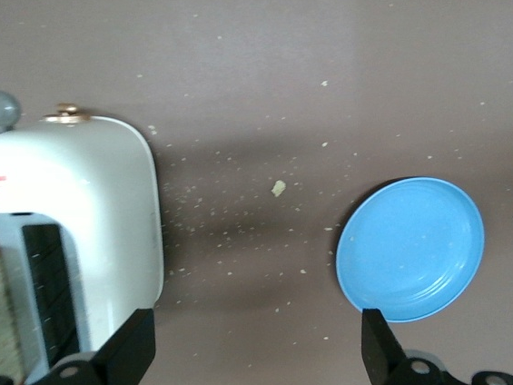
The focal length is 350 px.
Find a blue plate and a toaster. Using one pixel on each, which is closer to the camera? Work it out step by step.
Blue plate: pixel (410, 246), depth ≈ 46.1 cm
Toaster: pixel (75, 226), depth ≈ 23.9 cm
Depths: 23.9 < 46.1
Closer to the camera: toaster
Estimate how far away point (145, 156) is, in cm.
36.2
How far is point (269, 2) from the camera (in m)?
0.371
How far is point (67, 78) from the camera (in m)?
0.360
